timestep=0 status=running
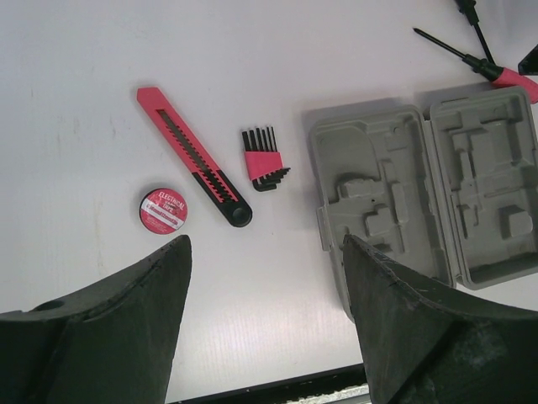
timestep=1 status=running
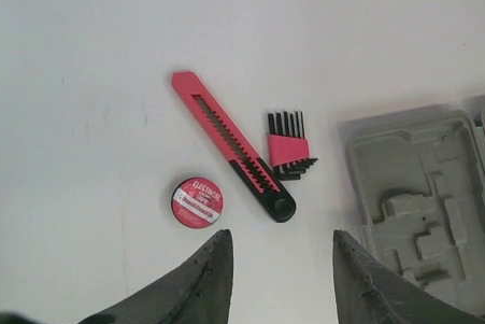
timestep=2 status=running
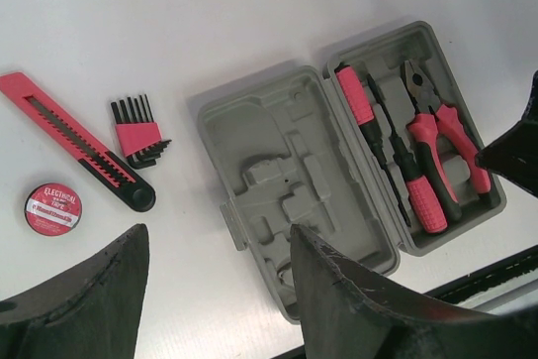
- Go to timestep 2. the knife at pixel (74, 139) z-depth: 12 inches
